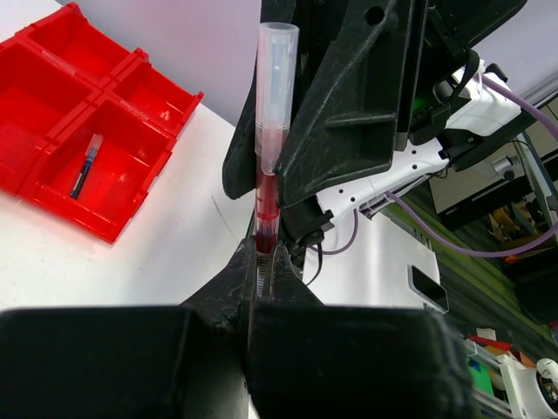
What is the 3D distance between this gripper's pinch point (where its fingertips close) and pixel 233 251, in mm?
444

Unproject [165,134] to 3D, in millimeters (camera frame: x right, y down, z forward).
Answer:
(-172, -118, 516)

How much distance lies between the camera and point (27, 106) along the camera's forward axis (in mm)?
486

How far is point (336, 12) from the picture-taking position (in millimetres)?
156

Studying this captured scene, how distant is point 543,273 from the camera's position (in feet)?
12.003

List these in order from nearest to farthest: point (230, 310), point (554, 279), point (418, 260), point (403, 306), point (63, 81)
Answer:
point (230, 310) < point (63, 81) < point (403, 306) < point (418, 260) < point (554, 279)

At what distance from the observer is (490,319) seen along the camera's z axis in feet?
10.073

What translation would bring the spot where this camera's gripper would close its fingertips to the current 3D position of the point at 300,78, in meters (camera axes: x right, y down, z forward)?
(0.017, -0.083, 0.020)

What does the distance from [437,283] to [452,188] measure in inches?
114.38

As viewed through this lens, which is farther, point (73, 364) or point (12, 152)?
point (12, 152)

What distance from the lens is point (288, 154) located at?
11.6 centimetres

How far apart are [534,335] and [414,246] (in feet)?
11.687

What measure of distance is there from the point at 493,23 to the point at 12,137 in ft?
1.795

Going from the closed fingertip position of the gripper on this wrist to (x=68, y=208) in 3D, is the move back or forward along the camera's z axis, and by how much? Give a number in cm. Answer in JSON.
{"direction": "forward", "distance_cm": 26.8}

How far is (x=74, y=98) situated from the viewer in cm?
48.7

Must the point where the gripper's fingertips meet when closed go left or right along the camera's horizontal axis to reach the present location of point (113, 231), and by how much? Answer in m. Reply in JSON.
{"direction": "left", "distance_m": 0.205}

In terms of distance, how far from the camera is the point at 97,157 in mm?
514

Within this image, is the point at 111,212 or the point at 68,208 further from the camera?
the point at 111,212

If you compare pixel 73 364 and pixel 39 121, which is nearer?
pixel 73 364

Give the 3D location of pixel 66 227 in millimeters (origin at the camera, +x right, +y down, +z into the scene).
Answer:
(-275, 19, 440)

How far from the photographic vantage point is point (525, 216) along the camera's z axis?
401.7 centimetres

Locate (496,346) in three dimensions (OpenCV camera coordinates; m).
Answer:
(0.515, 0.316, 0.802)

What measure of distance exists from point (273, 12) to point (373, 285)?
0.712 meters

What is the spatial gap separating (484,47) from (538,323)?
4220 mm

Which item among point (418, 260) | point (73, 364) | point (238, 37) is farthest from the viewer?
point (418, 260)

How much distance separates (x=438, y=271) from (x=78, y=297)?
0.928m

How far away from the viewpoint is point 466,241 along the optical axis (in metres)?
3.668
